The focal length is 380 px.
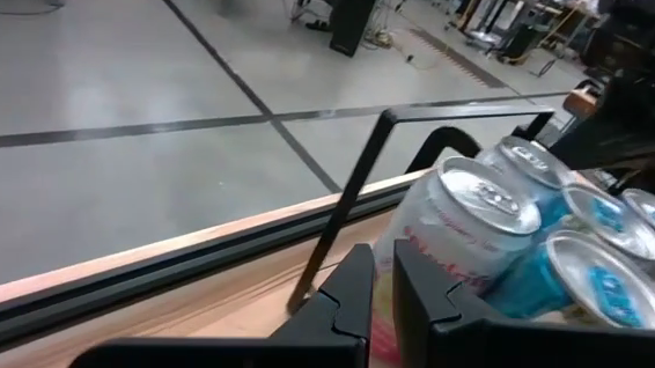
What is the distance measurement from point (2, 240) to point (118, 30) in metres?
1.699

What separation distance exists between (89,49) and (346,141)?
1514 mm

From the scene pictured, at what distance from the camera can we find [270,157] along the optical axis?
1.902 m

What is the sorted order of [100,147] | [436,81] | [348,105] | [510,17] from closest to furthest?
[100,147]
[348,105]
[436,81]
[510,17]

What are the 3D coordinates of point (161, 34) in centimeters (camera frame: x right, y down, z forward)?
(-109.8, -99.1, 253.1)

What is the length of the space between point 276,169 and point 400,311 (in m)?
1.786

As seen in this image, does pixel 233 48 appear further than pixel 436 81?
No

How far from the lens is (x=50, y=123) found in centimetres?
156.9

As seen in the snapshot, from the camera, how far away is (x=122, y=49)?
222.0 cm

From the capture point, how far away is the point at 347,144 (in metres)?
2.281

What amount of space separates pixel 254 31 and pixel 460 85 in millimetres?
2180

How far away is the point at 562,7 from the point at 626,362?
5986 mm

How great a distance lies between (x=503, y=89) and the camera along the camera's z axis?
4.329 metres

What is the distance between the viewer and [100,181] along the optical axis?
1.428 metres

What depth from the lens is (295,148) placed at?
2.042 metres

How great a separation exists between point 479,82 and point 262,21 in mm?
2515

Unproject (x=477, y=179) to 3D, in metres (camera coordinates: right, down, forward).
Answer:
(0.077, -0.002, 0.189)

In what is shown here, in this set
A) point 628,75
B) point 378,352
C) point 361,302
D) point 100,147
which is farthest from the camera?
point 100,147

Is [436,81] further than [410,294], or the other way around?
[436,81]

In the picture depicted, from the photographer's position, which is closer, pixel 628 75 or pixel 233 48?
pixel 628 75

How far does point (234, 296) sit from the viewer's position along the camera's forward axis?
282 mm

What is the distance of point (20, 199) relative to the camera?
4.121 ft

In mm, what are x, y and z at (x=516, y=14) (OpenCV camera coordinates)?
(2518, -2252, 4948)
